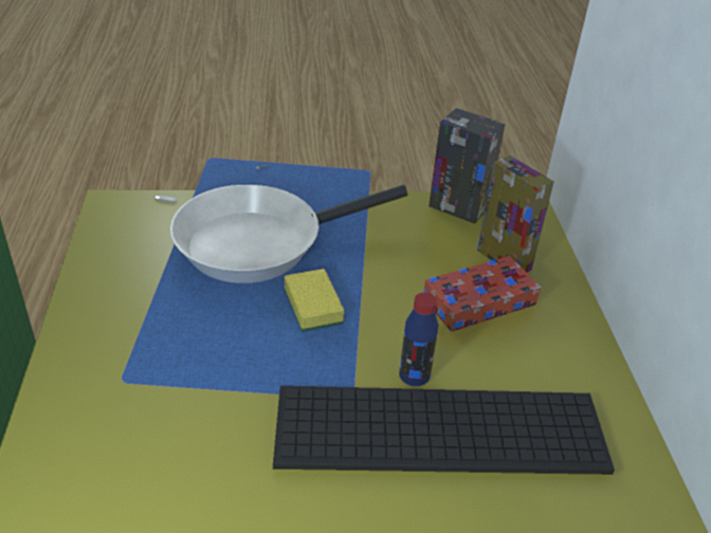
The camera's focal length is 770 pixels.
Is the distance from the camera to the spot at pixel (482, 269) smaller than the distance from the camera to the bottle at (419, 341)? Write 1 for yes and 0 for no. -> 0
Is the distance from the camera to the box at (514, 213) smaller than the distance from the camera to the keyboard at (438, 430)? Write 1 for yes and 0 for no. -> 0
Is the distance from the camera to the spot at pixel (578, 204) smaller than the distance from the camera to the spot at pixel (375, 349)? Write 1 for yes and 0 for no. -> 0
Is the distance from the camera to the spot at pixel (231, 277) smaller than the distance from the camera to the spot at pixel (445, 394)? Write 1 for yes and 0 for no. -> 0
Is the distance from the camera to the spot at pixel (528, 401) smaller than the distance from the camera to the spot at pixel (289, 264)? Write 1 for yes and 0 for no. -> 1
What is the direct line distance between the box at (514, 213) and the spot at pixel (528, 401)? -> It comes to 32.5 centimeters.
